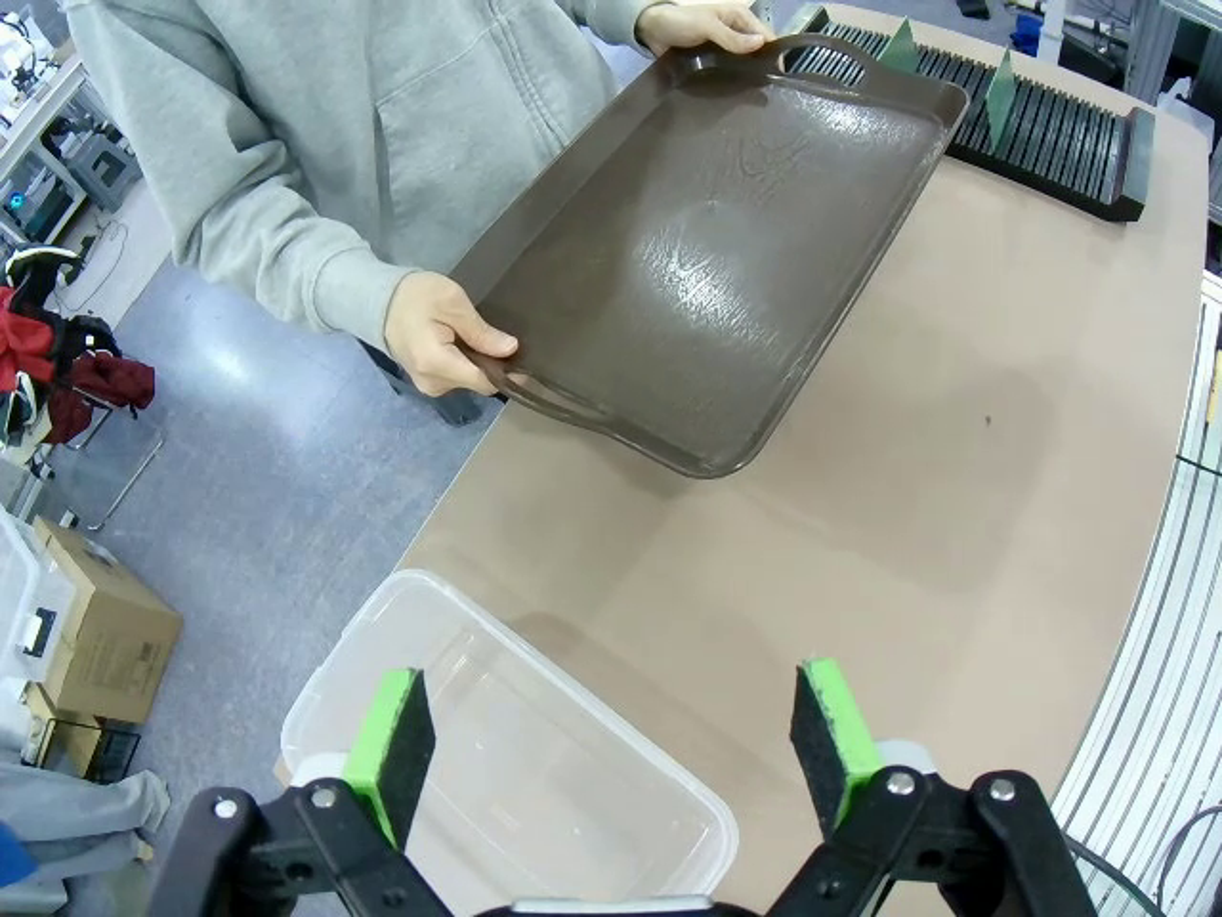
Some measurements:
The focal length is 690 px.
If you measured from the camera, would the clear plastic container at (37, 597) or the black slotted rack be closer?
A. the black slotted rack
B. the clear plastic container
A. the black slotted rack
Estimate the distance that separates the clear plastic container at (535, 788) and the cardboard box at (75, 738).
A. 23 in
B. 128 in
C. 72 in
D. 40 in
C. 72 in
